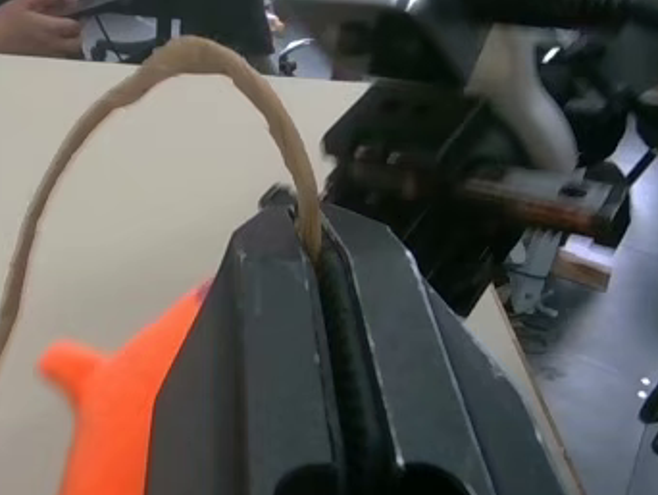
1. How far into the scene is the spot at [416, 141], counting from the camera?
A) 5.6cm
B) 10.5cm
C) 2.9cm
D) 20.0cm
D
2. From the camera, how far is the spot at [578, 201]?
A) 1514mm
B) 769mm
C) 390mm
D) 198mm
D
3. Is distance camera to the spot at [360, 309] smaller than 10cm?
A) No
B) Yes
B
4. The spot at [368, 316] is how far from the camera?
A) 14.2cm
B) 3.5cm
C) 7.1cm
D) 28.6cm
C
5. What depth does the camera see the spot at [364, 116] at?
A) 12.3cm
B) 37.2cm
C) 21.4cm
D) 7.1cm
C
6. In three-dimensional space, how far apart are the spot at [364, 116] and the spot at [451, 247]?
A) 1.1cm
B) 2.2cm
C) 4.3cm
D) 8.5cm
C
